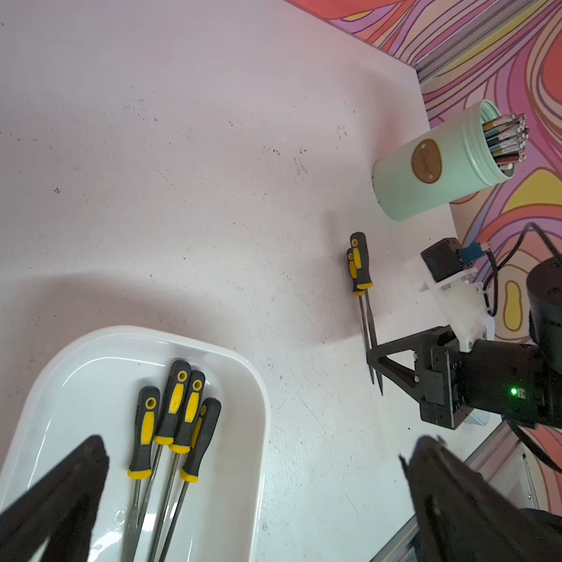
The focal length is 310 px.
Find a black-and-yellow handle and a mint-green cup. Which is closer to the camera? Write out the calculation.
Black-and-yellow handle: at (148, 399), depth ≈ 24.7 cm
Mint-green cup: at (444, 166), depth ≈ 42.0 cm
Compare the depths: 24.7 < 42.0
Closer to the camera: black-and-yellow handle
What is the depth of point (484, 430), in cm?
56.2
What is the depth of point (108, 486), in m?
0.234
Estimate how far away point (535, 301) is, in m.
0.218
